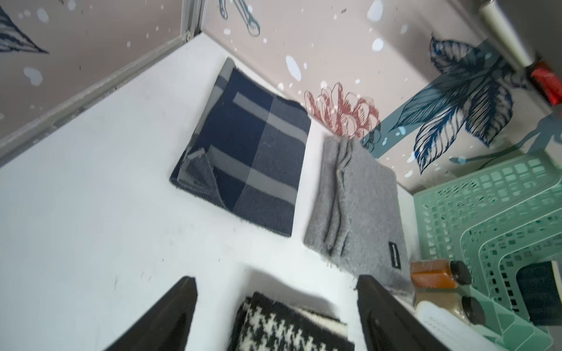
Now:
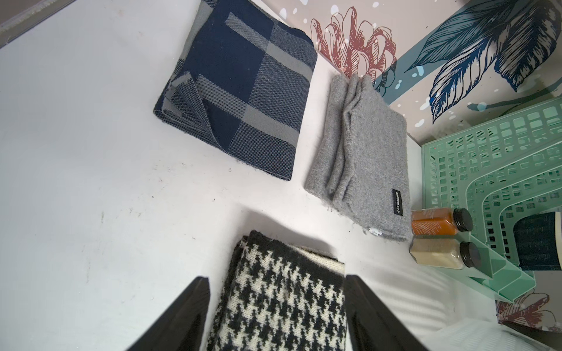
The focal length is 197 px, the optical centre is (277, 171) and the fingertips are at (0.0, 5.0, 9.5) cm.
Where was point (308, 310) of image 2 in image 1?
out of view
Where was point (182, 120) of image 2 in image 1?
[193, 186]
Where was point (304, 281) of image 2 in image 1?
[307, 346]
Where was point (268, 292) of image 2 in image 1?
out of view
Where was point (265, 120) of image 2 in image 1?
[266, 181]
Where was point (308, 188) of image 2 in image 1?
[308, 243]
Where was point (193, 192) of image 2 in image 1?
[200, 253]
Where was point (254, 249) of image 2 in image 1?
[257, 313]
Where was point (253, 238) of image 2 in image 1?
[257, 301]
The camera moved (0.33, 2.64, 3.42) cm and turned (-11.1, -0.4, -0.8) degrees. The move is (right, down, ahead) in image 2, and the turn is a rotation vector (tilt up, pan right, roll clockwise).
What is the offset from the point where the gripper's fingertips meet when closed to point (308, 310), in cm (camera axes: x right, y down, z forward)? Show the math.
In image 1: out of view, so can't triangulate
Estimated depth ≈ 25.1 cm
Right of the camera ≈ 3.9 cm
Down from the camera ≈ 16.6 cm
From the fingertips = (right, down, depth) − fingertips = (3.9, 16.6, 25.1) − (0.0, 5.0, 9.5) = (3.9, 11.6, 15.6) cm
Between the fingers? no
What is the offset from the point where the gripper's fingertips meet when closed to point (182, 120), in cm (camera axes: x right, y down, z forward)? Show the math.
In image 1: (193, 186)
Lens distortion: small, but non-square pixels can throw off triangulation
Estimated depth ≈ 27.0 cm
Right of the camera ≈ -13.1 cm
Down from the camera ≈ -6.5 cm
From the fingertips = (right, down, depth) − fingertips = (-13.1, -6.5, 27.0) − (0.0, 5.0, 9.5) = (-13.1, -11.5, 17.5) cm
Between the fingers? no
